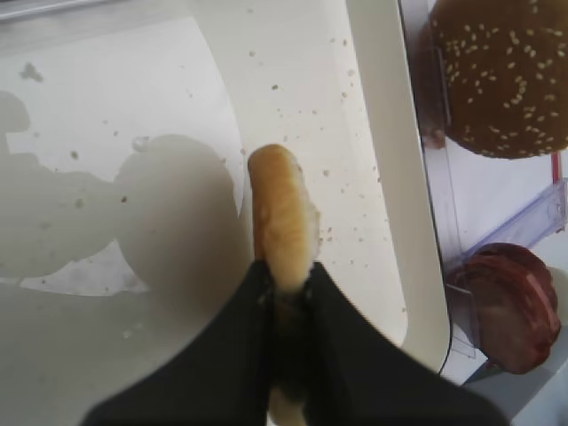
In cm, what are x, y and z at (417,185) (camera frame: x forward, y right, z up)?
(22.8, 6.9, 0.4)

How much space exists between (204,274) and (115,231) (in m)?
0.042

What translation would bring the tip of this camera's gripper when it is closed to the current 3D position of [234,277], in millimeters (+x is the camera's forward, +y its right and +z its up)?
(72, -23, -10)

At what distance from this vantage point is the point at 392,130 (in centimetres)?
22.3

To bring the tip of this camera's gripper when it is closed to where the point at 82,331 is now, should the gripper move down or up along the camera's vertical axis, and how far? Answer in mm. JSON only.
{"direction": "down", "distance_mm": 23}

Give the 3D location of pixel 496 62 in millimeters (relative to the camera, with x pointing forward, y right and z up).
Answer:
(188, 90, 56)

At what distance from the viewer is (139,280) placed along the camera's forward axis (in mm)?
170

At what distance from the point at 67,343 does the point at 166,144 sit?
8.0 centimetres

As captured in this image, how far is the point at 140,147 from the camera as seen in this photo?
6.42 inches

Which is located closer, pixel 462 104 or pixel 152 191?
pixel 152 191

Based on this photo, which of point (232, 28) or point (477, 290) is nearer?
point (232, 28)

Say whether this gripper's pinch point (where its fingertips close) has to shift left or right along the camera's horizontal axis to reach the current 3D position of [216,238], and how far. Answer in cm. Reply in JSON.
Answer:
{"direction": "left", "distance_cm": 3.0}

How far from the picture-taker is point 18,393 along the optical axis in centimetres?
15.1

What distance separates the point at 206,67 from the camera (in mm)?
174

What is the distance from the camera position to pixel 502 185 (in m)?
0.311

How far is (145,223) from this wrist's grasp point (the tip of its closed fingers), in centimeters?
7.4

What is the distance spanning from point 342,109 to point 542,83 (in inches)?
3.37

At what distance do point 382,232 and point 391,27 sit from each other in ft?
0.355

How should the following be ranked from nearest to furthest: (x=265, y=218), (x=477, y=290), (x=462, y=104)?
(x=265, y=218) < (x=462, y=104) < (x=477, y=290)

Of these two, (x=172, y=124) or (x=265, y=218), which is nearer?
(x=265, y=218)

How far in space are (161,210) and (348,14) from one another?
0.421 feet

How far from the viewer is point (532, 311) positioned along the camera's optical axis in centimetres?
22.7

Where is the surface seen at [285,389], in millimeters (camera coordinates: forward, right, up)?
(107, 0, -48)

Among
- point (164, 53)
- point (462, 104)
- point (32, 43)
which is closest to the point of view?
point (32, 43)

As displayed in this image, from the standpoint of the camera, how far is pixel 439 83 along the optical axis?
21.1 centimetres

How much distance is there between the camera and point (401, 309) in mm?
265

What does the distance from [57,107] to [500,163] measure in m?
0.276
